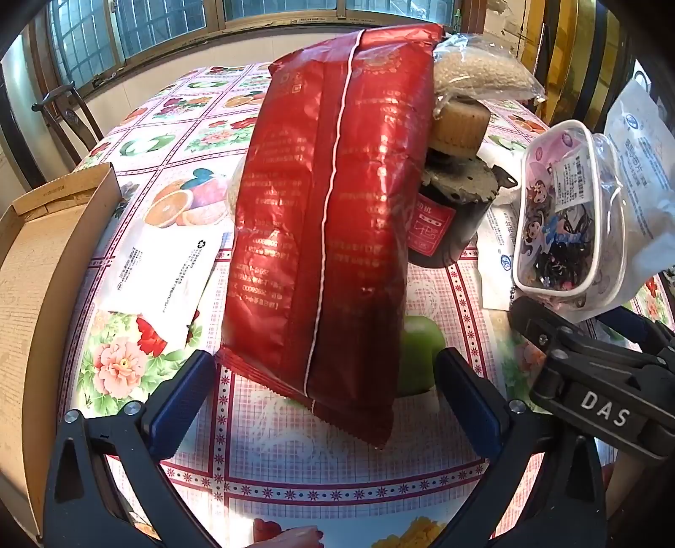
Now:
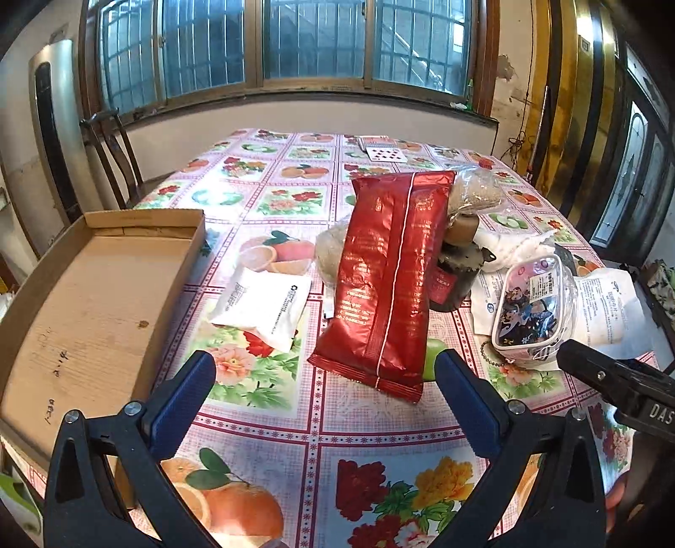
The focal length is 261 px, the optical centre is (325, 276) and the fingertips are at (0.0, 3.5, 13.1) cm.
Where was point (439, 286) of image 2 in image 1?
[425, 228]
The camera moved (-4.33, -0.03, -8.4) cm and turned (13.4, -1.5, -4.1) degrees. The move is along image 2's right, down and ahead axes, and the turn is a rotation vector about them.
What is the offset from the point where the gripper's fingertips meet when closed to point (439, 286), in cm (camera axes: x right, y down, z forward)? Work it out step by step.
Match in image 1: (425, 228)
Lens distortion: too large to triangulate
Estimated depth ~ 20.3 cm
Right of the camera ~ 9.5 cm
Down from the camera ~ 0.8 cm
Offset = (right, down, depth) - fingertips = (9.5, 0.8, 20.3) - (0.0, 3.5, 13.1) = (9.5, -2.7, 7.2) cm
Between the fingers? no
